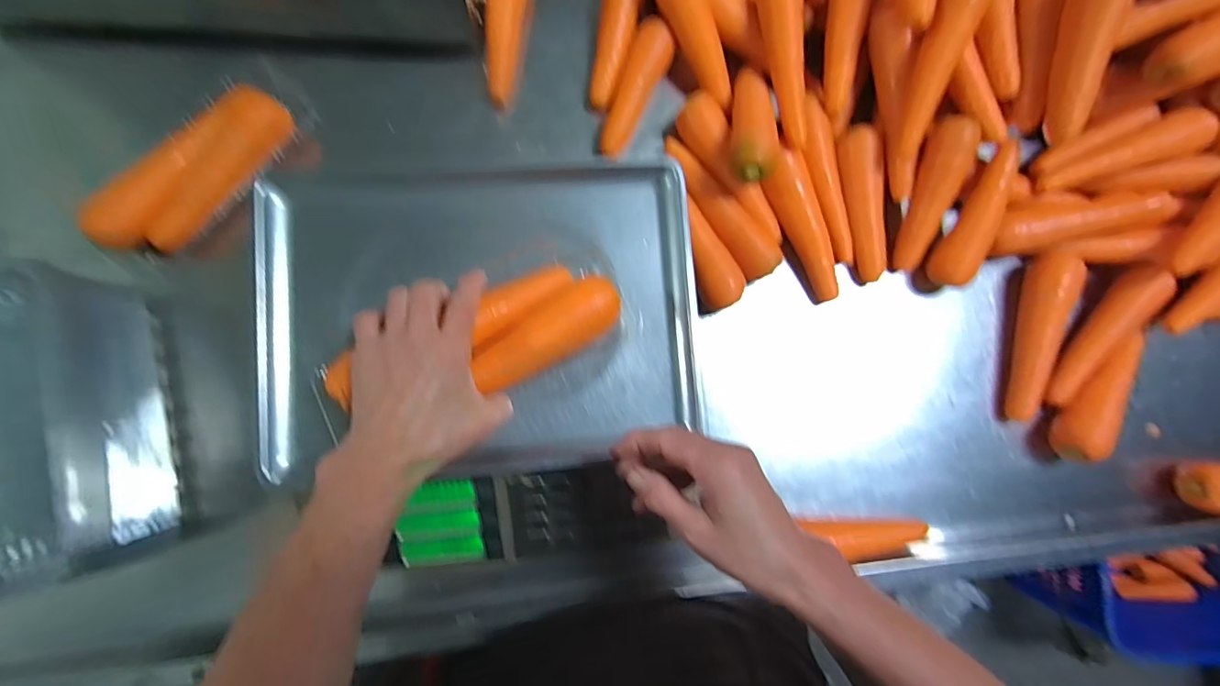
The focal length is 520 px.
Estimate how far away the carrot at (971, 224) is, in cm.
52.6
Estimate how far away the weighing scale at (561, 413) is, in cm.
45.9
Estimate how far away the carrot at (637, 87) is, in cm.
53.4
